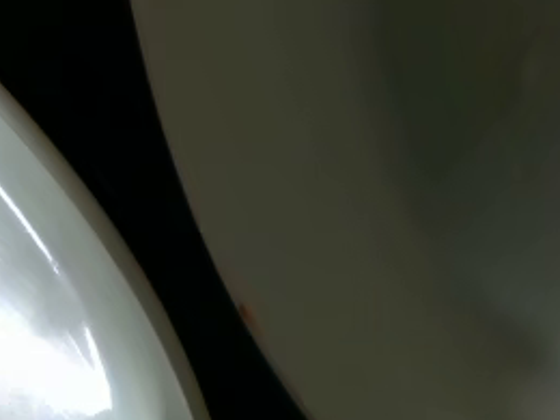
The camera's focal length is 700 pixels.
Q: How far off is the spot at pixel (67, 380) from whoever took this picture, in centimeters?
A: 8.7
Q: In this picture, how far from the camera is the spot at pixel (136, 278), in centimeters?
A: 8.2
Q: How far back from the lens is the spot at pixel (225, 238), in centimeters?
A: 7.5
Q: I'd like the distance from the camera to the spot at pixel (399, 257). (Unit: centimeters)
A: 7.6
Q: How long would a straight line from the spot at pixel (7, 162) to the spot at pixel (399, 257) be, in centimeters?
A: 4.5
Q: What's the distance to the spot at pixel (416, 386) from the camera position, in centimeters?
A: 7.8
